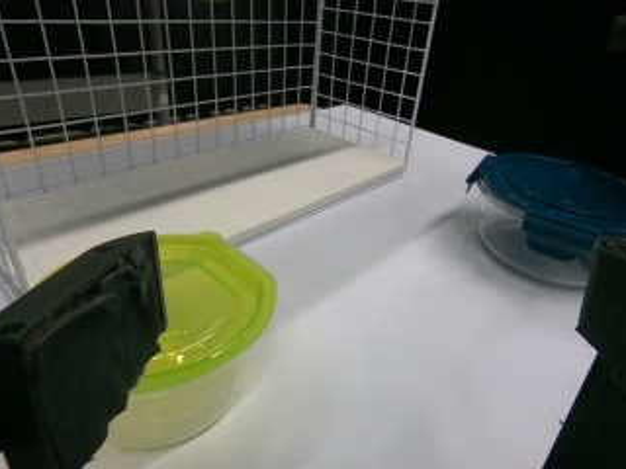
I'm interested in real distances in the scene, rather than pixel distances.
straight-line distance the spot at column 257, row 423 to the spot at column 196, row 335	65 millimeters
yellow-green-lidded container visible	yes
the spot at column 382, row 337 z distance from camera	272 millimeters
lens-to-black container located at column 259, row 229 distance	not in frame
